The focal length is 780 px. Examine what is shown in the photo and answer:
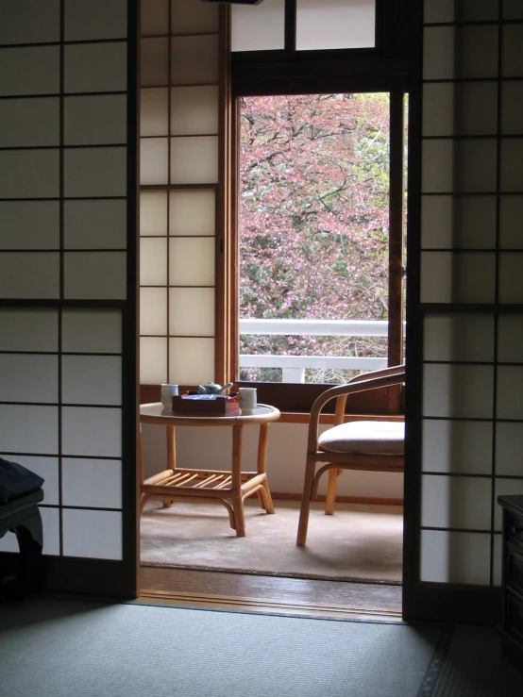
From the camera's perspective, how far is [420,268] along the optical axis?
266 cm

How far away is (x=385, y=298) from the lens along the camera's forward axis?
6.80 meters

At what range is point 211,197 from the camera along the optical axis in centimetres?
450

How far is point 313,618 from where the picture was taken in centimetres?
260

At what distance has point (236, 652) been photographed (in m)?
2.31

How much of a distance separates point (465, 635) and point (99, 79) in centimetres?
227

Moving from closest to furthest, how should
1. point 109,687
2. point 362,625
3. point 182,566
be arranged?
point 109,687
point 362,625
point 182,566

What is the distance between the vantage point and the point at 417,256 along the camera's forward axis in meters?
2.65

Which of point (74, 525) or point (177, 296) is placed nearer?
point (74, 525)

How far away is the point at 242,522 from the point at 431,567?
1203 mm

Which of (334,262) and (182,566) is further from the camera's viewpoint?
(334,262)

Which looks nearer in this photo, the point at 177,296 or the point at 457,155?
the point at 457,155

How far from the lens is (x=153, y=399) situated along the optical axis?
4.59m

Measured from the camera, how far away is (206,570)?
10.3 ft

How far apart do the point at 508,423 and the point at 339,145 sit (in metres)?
4.48

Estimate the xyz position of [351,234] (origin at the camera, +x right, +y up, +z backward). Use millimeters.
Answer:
(774, 981, -6742)

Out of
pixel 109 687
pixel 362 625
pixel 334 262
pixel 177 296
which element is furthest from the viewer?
pixel 334 262

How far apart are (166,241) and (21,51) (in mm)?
1788

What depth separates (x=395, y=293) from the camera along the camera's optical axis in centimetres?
443

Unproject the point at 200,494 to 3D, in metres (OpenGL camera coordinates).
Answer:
(-0.29, -0.69, -3.68)

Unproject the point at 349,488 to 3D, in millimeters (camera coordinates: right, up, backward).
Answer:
(493, -781, -4387)

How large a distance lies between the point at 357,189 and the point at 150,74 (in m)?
2.59

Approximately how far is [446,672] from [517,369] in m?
0.99
